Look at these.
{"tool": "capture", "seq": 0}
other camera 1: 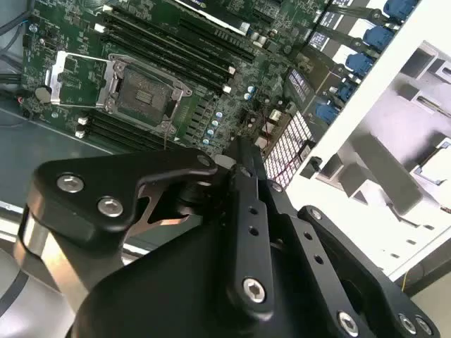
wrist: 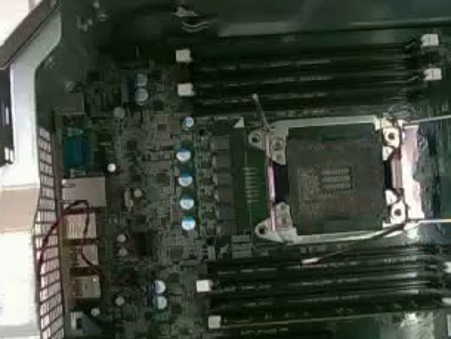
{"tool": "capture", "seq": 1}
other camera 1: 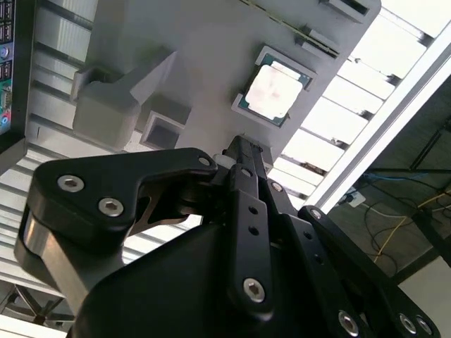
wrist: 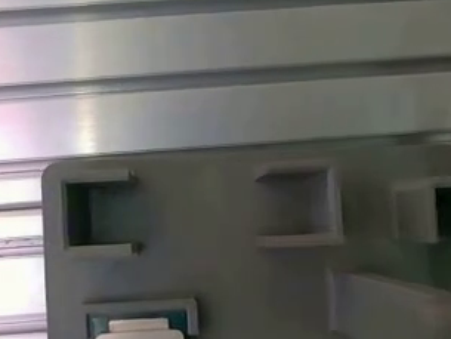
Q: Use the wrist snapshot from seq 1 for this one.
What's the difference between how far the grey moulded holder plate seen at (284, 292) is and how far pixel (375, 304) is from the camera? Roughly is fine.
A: 3 inches
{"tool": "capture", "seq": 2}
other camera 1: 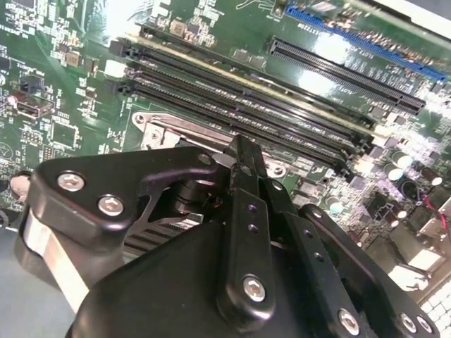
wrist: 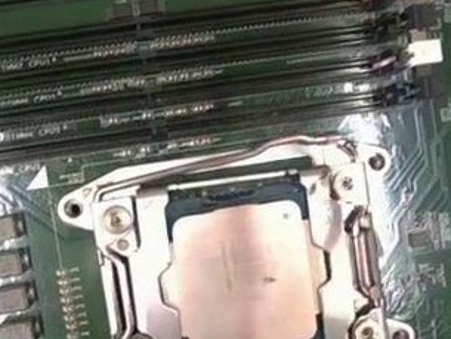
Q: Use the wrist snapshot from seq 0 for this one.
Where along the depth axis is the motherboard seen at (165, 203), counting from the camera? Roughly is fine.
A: 14 inches
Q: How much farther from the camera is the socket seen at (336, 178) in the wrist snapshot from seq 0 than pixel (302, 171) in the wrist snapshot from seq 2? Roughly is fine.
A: 7 inches
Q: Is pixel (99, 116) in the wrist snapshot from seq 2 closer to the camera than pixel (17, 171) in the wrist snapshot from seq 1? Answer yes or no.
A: yes
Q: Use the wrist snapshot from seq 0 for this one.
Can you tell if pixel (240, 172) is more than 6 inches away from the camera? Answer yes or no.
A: yes
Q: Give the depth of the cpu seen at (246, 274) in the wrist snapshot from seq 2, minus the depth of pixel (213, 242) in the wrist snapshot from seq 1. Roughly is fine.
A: -5 inches
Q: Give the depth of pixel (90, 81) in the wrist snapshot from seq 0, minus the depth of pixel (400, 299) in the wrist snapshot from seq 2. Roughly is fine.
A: 7 inches
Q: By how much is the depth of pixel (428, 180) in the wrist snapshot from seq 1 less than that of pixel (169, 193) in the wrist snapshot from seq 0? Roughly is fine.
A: 3 inches
